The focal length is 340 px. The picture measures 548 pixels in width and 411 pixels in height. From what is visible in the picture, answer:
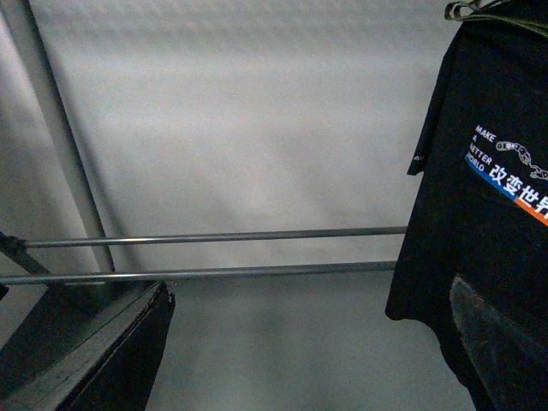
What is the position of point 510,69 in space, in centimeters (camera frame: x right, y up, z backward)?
(37.7, 22.4, -53.9)

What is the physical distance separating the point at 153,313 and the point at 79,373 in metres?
0.02

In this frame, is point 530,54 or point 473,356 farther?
point 530,54

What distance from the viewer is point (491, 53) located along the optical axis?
565 mm

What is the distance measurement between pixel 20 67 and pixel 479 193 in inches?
53.32

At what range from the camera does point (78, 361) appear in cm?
6.8

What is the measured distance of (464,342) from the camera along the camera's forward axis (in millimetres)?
90

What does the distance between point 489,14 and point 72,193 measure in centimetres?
142.0

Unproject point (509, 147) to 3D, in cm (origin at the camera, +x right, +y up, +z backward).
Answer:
(39.0, 10.3, -56.1)

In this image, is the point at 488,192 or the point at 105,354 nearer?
the point at 105,354

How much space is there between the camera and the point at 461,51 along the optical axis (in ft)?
2.00

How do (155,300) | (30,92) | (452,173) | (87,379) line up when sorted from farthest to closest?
1. (30,92)
2. (452,173)
3. (155,300)
4. (87,379)

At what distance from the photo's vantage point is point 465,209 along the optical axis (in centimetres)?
68.1

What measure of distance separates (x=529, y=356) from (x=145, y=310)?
0.09m

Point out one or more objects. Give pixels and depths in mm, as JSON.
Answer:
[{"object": "MAKE lettering", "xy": [485, 136], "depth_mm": 600}, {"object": "black T-shirt", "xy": [492, 214], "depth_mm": 618}]

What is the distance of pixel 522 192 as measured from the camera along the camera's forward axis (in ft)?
1.81

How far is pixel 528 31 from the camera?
0.49 metres

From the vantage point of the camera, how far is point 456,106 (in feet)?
2.09
